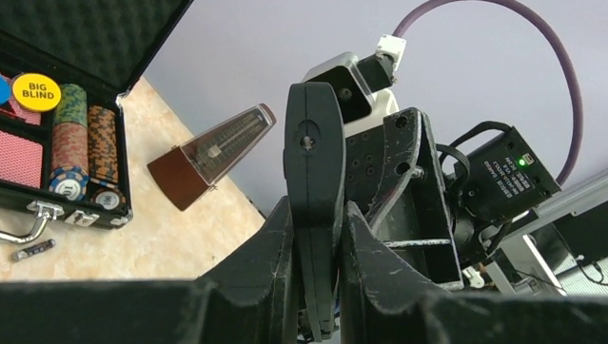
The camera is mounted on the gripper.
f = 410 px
1. Please identify which of point (379, 284) and point (196, 232) is nearest the camera.
Point (379, 284).
2. Guess how far point (68, 189) is from the lens.
Around 478 millimeters.
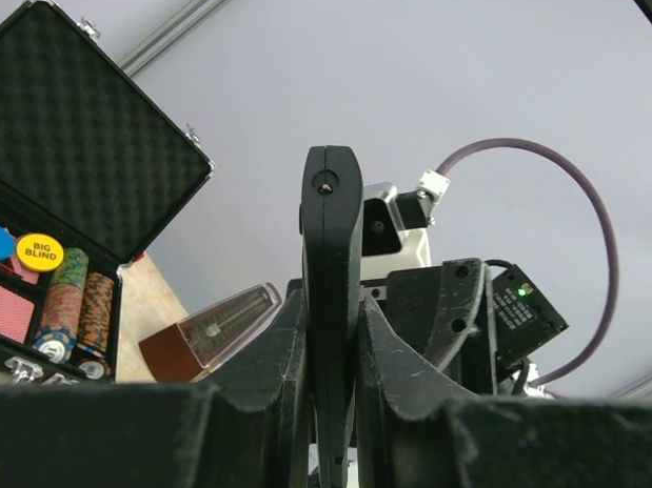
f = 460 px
3. Please identify which of point (159, 356) and point (285, 331) is nearest the camera.
Point (285, 331).
4. Guess how far point (475, 215) is from the lens.
Around 814 millimeters.
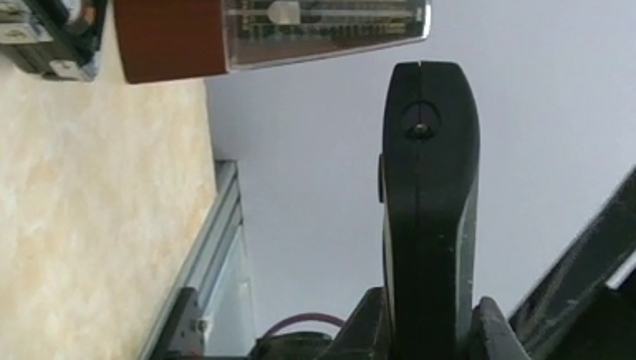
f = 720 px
5. Please identify which of point (252, 194) and point (542, 287) is nearest the camera.
Point (542, 287).
6. Guess how far point (592, 153) is from the lens.
Around 753 millimeters.
